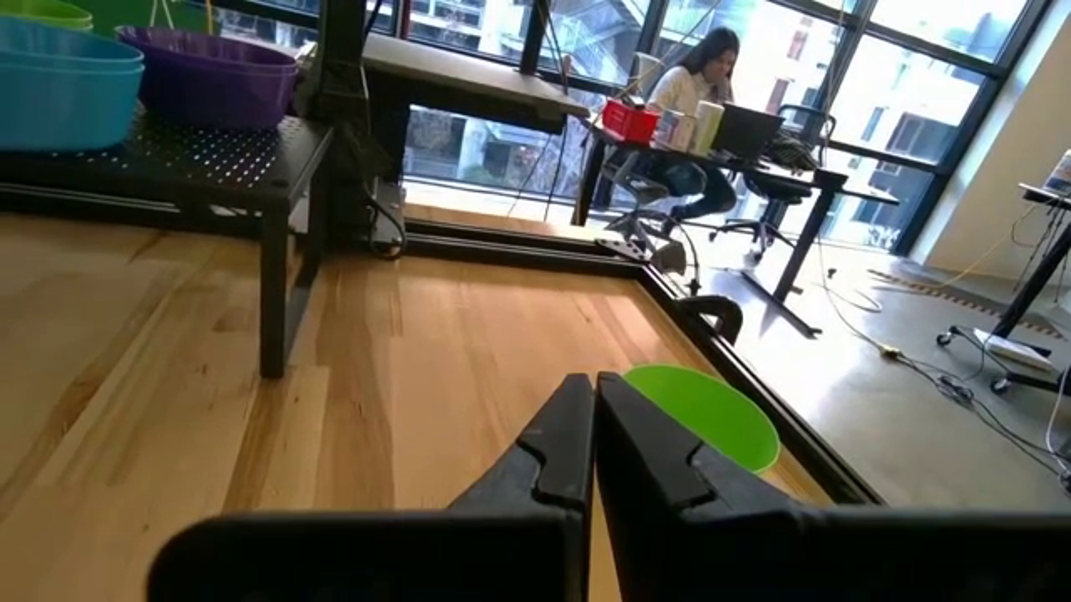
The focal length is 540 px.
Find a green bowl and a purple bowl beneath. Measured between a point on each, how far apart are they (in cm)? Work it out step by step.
Green bowl: pixel (708, 407), depth ≈ 42.8 cm
Purple bowl beneath: pixel (246, 102), depth ≈ 40.2 cm
Offset in the image plane ≈ 42.3 cm
Depth offset = 42.8 - 40.2 = 2.6 cm
Distance = √(offset in the image plane² + depth offset²) = √(42.3² + 2.6²) = 42.4 cm
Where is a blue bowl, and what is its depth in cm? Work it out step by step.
Position in the image: (64, 107)
Edges: (70, 151), (71, 71)
Size in the image = √((71 - 70)² + (151 - 71)²) = 80 px
Actual size ≈ 4.2 cm
Depth = focal length × actual size / size in the image = 540 × 4.2 / 80 = 28.4 cm
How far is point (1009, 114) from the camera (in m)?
4.15
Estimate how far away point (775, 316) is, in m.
3.13
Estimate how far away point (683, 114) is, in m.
2.34
